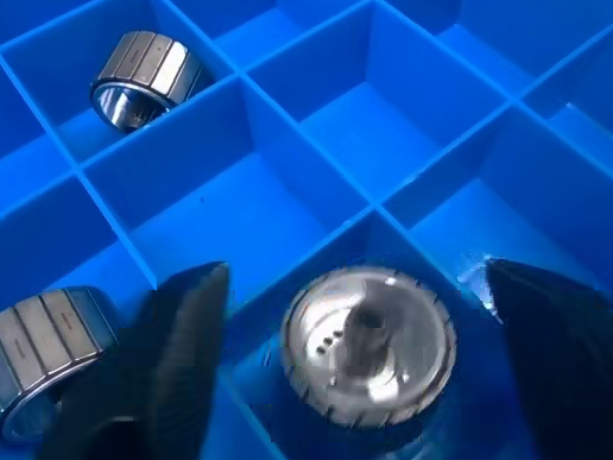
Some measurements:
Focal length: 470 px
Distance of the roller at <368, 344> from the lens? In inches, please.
3.3in.

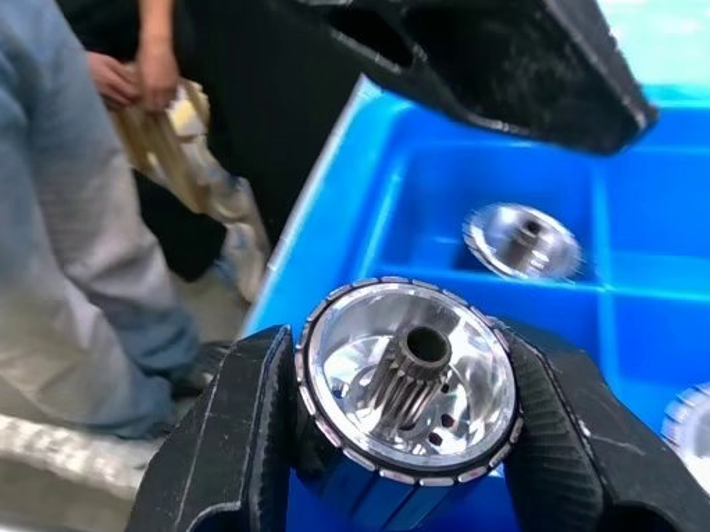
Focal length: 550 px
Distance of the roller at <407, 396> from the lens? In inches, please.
3.0in.

